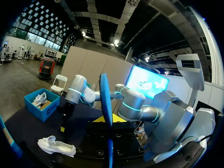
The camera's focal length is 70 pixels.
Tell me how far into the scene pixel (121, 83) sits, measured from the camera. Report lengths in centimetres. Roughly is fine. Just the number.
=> 228
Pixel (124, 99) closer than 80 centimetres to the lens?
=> Yep
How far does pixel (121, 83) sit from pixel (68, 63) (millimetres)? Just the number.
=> 2021
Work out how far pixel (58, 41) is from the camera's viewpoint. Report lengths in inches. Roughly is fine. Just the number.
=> 192
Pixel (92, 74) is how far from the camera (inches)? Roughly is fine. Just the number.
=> 93
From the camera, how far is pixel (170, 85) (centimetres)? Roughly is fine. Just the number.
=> 164
